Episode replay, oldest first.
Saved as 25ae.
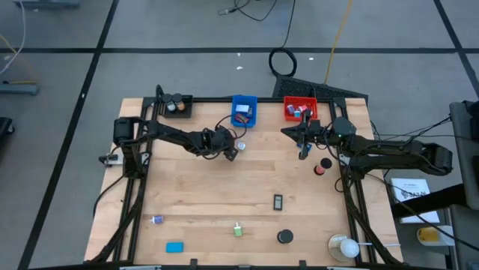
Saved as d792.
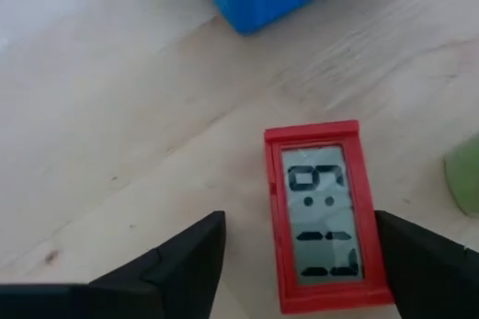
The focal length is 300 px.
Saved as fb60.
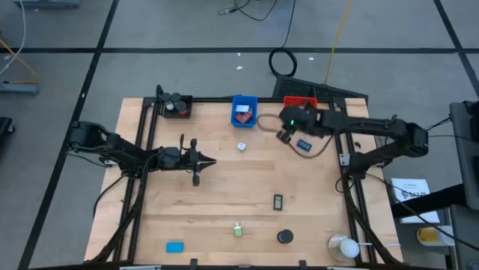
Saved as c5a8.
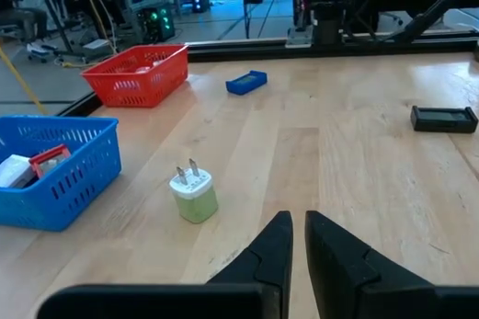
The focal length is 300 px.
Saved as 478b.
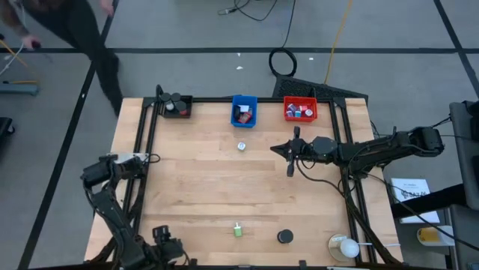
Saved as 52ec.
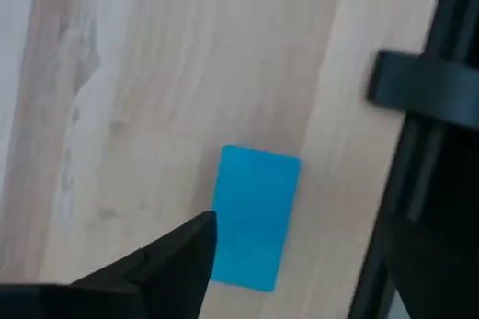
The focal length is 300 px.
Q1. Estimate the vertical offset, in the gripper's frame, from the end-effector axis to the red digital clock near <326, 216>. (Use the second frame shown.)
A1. up by 11 millimeters

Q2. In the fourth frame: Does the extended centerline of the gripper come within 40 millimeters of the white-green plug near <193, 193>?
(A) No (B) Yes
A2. (A) No

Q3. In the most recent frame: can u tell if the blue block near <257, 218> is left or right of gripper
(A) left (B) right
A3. (A) left

